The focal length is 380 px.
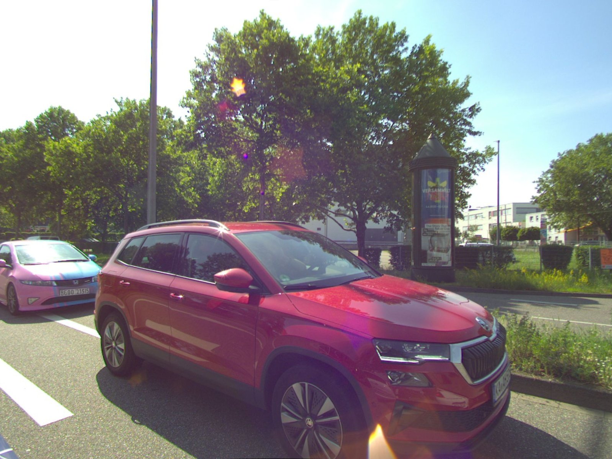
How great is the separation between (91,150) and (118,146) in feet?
6.39

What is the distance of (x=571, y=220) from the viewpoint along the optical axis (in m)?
79.2

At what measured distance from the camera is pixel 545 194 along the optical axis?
76.0 metres

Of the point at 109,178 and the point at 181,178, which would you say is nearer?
the point at 109,178

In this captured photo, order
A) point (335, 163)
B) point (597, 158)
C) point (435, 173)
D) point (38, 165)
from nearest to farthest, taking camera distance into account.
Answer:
1. point (435, 173)
2. point (335, 163)
3. point (38, 165)
4. point (597, 158)

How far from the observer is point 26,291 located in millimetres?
6645

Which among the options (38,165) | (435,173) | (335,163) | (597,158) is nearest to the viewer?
(435,173)

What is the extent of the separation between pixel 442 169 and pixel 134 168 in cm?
2359

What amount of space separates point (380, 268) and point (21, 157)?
136 ft

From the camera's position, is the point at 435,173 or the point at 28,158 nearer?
the point at 435,173

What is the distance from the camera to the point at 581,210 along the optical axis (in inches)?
2929

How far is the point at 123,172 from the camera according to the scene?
2654cm

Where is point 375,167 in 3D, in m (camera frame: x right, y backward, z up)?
(3.33, -18.89, 2.92)

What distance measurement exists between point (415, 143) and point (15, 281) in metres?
18.3

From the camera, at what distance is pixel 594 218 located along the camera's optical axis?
74556mm

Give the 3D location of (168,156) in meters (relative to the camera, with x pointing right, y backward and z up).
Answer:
(-9.60, -25.91, 4.97)

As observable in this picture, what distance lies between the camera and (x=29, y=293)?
6.67m

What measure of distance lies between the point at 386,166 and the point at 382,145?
1713 millimetres

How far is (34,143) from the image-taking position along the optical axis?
36804 mm

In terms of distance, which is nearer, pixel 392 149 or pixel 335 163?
pixel 335 163

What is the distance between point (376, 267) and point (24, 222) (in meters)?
62.7

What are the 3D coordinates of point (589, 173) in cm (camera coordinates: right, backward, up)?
(4977, -7150, 963)

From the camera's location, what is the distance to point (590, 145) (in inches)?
2975
